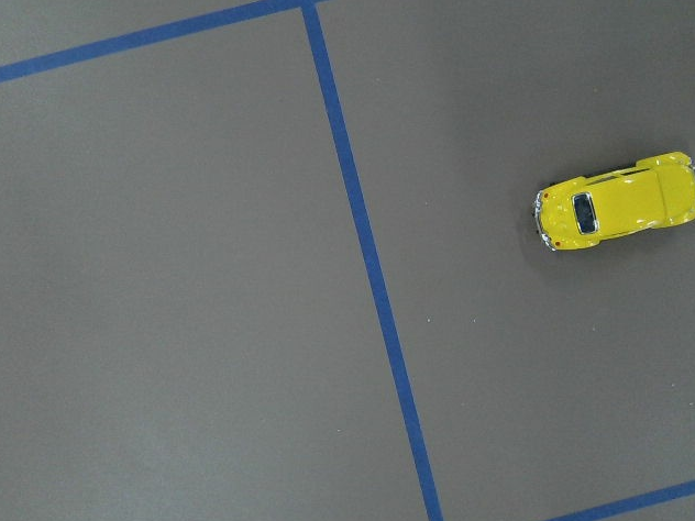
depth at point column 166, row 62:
34.7 cm
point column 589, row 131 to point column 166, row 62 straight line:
29.6 cm
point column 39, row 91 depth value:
34.7 cm
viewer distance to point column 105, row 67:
34.6 cm
